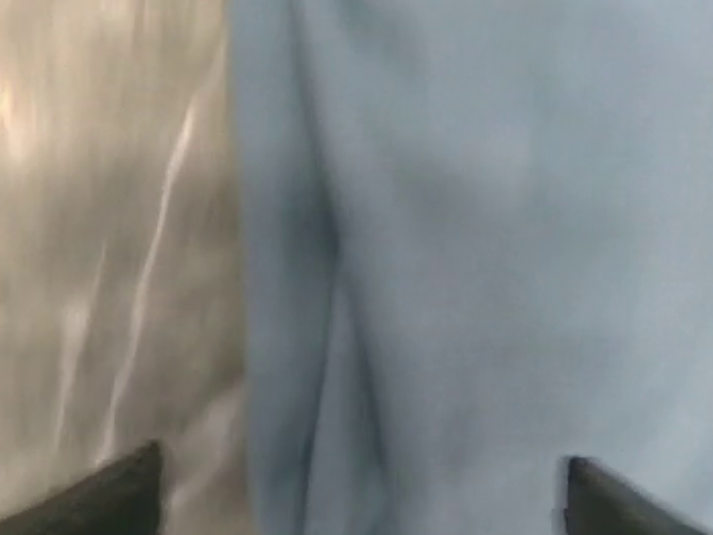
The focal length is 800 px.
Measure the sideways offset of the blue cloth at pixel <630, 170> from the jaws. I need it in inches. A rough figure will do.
Something like 3 inches right.
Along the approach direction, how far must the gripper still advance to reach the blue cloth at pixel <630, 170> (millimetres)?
About 117 millimetres.
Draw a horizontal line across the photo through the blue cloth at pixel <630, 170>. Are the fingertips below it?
Yes.
